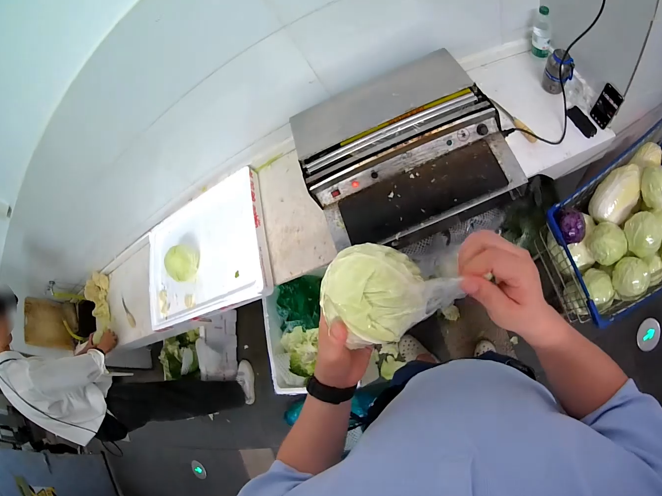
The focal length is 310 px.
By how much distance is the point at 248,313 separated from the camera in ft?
6.142

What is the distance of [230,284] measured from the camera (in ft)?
3.066

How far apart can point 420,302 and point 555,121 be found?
755mm

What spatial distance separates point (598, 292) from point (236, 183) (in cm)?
117.2

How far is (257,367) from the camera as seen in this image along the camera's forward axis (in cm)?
173.4

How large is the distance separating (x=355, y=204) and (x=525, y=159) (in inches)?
18.39

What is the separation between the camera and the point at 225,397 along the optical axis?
133.5 cm

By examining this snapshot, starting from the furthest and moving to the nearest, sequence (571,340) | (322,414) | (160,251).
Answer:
(160,251) > (322,414) > (571,340)

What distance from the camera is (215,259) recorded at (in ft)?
3.278

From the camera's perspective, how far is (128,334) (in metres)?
1.178

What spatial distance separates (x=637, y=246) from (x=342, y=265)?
78.0cm

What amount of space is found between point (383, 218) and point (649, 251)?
2.414 ft

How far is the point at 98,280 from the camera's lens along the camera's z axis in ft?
4.556

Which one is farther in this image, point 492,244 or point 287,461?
point 287,461

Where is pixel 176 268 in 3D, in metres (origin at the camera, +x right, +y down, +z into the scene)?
(-0.528, 0.074, 0.940)

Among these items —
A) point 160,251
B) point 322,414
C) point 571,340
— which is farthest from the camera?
point 160,251

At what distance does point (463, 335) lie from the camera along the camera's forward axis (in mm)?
1284

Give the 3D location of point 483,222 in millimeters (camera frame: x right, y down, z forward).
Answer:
(591, -97, 1073)

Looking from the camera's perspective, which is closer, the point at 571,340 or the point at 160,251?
the point at 571,340

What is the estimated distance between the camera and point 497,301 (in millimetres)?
244

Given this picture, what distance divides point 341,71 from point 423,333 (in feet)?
3.800

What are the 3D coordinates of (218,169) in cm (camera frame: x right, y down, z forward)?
(-42.9, -28.5, 106.0)

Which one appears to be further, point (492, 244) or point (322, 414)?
point (322, 414)
